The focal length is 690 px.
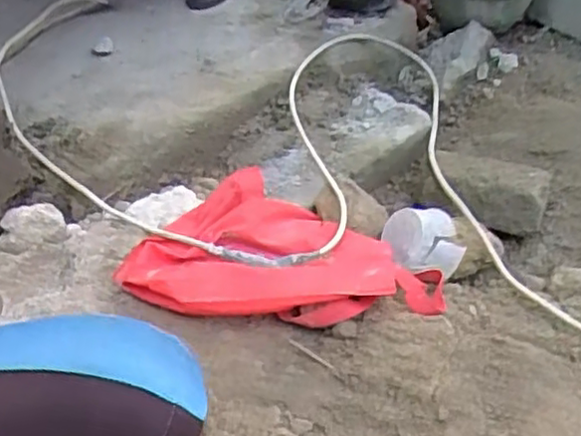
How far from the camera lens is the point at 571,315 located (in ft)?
2.89

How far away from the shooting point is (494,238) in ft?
3.36

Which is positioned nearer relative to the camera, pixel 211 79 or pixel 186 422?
pixel 186 422

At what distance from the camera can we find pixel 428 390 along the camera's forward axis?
78.3 cm

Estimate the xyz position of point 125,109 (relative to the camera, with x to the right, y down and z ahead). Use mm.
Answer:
(-289, -190, 1215)

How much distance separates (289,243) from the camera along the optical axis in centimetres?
96.7

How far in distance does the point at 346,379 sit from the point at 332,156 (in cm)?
45.6

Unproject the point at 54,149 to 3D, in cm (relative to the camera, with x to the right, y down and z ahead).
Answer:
(-38.5, -11.1, 112.2)

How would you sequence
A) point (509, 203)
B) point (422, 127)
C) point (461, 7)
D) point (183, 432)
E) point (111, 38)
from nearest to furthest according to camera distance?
point (183, 432) → point (509, 203) → point (422, 127) → point (461, 7) → point (111, 38)

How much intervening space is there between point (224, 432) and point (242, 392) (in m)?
0.06

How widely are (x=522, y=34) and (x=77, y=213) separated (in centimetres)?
96.6

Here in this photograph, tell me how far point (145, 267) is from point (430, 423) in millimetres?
411

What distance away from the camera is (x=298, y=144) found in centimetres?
116.8

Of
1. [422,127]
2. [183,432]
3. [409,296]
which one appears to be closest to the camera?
[183,432]

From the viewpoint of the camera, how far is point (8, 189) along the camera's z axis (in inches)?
37.44

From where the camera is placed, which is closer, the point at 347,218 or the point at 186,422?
the point at 186,422

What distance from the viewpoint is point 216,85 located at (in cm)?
117.4

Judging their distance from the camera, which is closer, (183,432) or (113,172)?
(183,432)

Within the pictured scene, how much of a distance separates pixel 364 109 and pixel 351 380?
1.861 feet

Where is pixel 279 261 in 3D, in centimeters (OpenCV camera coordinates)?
(-1.6, 5.9, 93.5)

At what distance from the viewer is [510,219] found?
101.5 cm

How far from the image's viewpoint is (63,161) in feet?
3.58

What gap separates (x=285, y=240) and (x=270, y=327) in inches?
5.67
